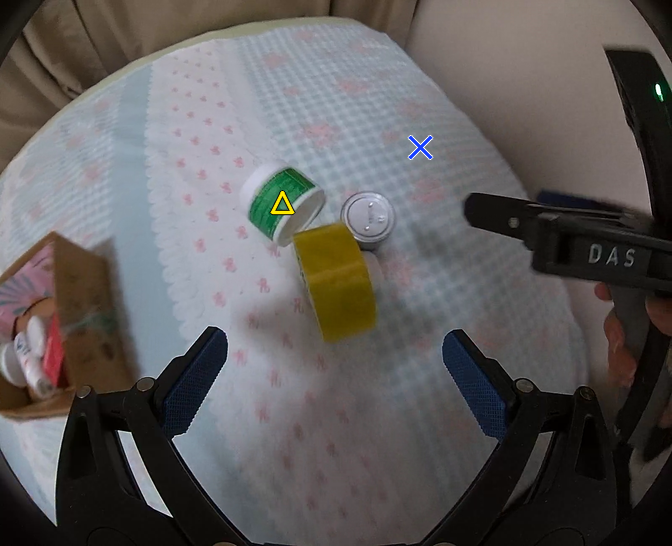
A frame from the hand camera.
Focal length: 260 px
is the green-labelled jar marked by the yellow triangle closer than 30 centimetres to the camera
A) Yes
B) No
A) Yes
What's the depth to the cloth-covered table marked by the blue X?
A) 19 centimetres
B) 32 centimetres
B) 32 centimetres
